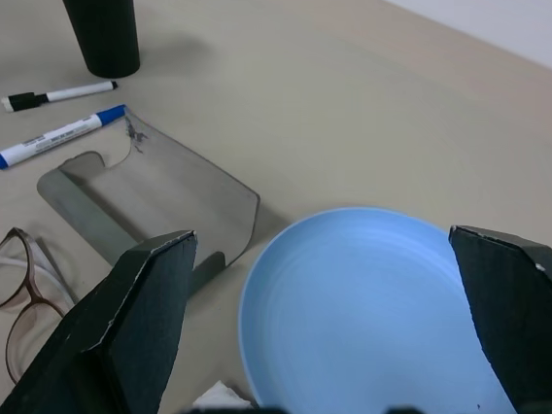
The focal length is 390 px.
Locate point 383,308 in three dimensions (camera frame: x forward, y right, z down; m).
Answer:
(0.275, 0.078, 0.073)

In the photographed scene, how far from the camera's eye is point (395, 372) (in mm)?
247

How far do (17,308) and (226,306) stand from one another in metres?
0.136

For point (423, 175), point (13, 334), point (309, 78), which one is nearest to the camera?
point (13, 334)

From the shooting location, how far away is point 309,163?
36.8cm

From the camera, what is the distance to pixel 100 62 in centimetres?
41.3

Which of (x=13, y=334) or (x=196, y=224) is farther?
(x=196, y=224)

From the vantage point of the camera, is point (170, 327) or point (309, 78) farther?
point (309, 78)

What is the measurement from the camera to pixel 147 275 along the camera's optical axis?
72mm

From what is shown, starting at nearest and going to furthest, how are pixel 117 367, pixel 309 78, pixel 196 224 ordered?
pixel 117 367 < pixel 196 224 < pixel 309 78

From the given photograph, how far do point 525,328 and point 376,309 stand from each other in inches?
8.20

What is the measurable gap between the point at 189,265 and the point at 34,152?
0.308m

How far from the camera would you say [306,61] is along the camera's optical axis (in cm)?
49.1

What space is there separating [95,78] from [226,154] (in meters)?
0.188

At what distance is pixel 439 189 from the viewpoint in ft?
1.205

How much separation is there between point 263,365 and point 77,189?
0.202 metres

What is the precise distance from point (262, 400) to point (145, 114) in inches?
11.65

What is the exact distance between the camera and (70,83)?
407mm

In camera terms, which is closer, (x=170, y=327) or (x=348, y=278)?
(x=170, y=327)

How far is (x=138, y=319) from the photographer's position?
68 mm

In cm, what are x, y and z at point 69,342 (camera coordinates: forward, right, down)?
(5.9, -3.2, 2.1)

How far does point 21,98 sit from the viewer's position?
37.1 centimetres

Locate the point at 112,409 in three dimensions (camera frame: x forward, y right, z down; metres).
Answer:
(0.062, -0.027, 0.033)
